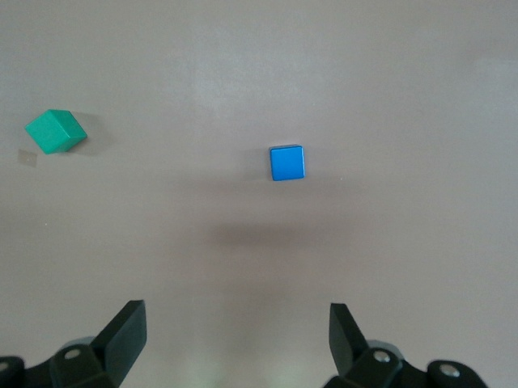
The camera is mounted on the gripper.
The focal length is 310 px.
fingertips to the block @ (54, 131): 44 centimeters
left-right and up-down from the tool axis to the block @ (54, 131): left 29 centimeters, up 12 centimeters
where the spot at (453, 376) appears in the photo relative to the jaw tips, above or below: below
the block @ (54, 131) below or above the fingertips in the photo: above
